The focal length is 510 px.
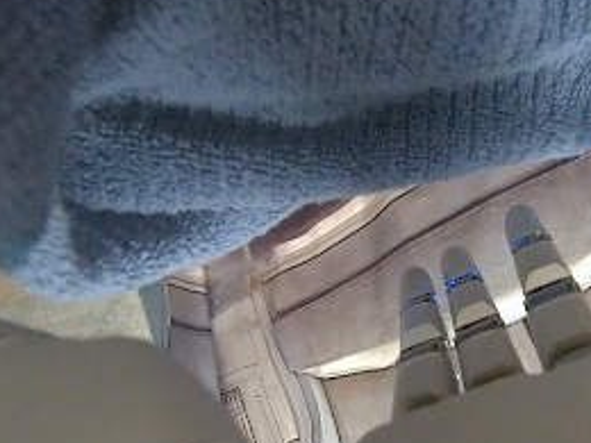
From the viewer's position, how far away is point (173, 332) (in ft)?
2.79

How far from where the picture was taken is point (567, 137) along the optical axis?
14.5cm

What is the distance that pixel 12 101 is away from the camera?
0.11 meters

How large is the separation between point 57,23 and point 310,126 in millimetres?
66

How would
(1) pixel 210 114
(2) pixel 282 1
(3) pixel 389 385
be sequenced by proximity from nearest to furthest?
1. (2) pixel 282 1
2. (1) pixel 210 114
3. (3) pixel 389 385

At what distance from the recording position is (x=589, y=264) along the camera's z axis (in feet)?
1.43

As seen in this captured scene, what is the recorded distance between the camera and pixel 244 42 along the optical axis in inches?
4.37

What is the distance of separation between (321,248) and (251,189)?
503mm

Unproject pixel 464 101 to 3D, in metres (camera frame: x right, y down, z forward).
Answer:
(0.049, -0.032, 0.140)

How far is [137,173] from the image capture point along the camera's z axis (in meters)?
0.15

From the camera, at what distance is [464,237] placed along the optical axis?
51.0 cm

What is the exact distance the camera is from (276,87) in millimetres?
126

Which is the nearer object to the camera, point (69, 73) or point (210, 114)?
point (69, 73)

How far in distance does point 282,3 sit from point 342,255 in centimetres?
54.3

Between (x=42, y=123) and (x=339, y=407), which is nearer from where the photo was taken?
(x=42, y=123)

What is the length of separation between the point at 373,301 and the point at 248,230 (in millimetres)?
433

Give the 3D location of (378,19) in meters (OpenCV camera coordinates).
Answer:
(0.018, -0.039, 0.106)

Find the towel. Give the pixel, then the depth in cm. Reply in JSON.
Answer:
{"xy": [273, 3], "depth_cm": 10.2}
